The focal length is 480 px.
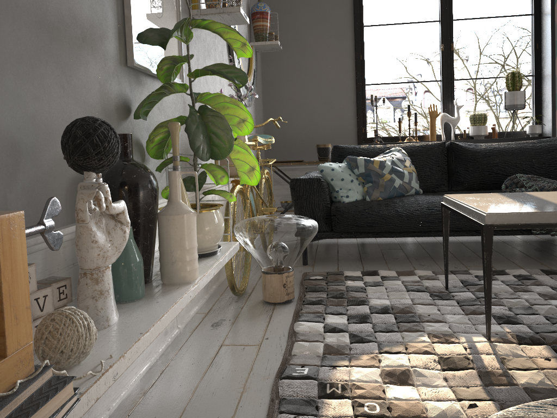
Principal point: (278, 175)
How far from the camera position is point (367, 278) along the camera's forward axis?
9.06ft

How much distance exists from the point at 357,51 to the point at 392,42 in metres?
31.9

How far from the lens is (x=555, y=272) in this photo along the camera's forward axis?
2704 mm

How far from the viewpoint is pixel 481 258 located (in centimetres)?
318

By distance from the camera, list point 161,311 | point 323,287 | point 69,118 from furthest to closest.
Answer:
point 323,287 → point 69,118 → point 161,311

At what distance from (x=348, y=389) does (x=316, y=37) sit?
150 inches

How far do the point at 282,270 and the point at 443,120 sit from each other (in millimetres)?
2969

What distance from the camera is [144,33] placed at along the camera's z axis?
5.20 ft

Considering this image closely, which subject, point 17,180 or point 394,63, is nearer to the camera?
point 17,180

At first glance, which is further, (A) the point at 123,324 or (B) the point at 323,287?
(B) the point at 323,287

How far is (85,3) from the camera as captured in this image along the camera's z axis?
1.44m

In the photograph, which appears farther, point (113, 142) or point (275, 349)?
point (275, 349)

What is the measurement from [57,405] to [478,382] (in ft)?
4.24

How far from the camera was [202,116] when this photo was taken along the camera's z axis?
1766 millimetres

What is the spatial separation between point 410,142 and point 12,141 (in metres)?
4.06

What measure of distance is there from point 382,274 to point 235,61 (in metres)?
1.78

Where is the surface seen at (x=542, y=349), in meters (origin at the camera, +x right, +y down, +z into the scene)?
(0.96, 0.63, 1.74)

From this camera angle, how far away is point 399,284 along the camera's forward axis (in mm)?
2583

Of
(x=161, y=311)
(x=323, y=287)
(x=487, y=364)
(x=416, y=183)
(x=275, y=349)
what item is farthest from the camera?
(x=416, y=183)

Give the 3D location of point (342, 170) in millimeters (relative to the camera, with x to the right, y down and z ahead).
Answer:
(446, -42, 3333)

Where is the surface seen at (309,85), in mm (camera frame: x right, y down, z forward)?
(304, -899, 4761)

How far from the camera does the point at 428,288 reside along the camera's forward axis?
2.52 m

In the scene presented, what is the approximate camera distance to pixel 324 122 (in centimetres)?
477
